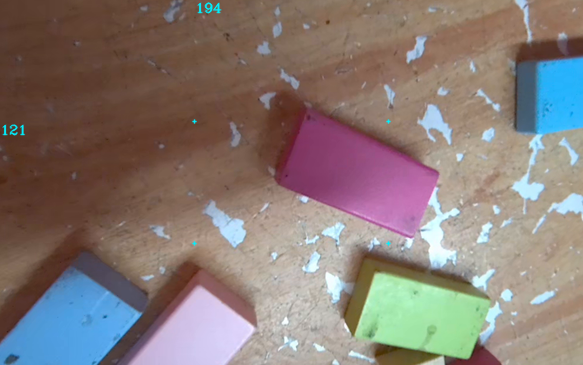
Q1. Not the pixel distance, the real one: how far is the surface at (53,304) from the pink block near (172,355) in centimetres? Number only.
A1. 4.3

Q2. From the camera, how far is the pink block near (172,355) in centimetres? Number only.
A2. 15.0

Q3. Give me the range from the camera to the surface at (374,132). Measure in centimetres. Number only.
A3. 16.3

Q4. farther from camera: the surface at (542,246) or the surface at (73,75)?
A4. surface at (542,246)

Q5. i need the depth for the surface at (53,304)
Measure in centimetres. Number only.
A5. 14.1

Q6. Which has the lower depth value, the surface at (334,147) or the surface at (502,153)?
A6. surface at (334,147)

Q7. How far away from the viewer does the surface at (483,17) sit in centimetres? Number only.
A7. 16.3

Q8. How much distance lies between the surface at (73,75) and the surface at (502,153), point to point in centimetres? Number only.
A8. 17.3

